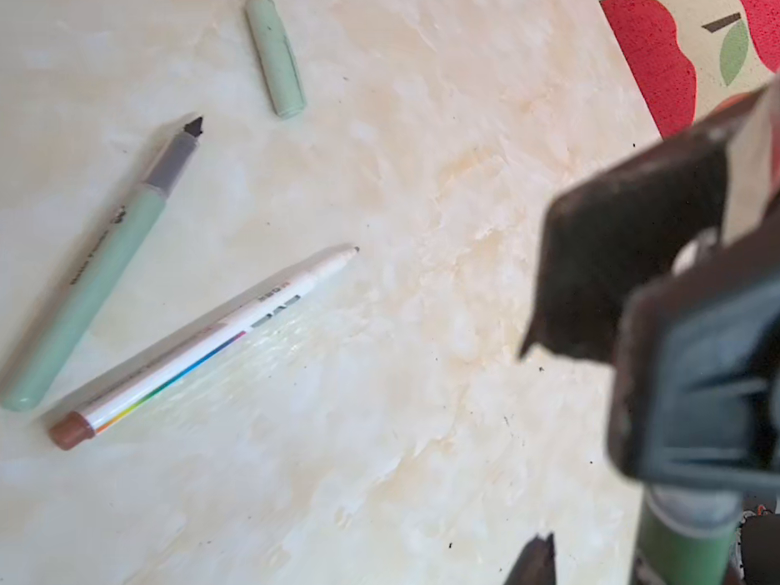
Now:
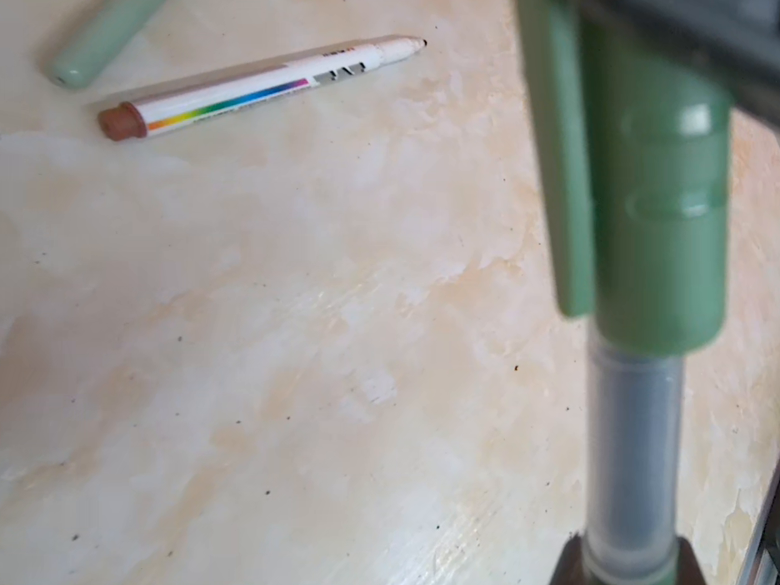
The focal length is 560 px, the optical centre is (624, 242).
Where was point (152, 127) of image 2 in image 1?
[99, 429]
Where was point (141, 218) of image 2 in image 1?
[91, 514]
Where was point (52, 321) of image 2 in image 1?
out of view
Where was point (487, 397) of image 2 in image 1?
[422, 583]
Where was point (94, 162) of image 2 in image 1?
[45, 473]
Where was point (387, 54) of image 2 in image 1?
[321, 277]
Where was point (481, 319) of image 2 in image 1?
[416, 507]
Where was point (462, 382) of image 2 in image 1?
[399, 576]
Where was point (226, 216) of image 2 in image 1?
[171, 484]
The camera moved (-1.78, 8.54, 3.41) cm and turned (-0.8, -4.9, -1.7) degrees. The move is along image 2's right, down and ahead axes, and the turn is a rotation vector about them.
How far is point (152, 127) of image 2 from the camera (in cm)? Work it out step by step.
Match in image 1: (99, 429)
Lens distortion: small, but non-square pixels can throw off triangulation
Estimated depth ~ 17.3 cm
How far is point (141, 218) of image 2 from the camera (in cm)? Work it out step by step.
Match in image 1: (91, 514)
Lens distortion: small, but non-square pixels can throw off triangulation
Estimated depth ~ 17.2 cm
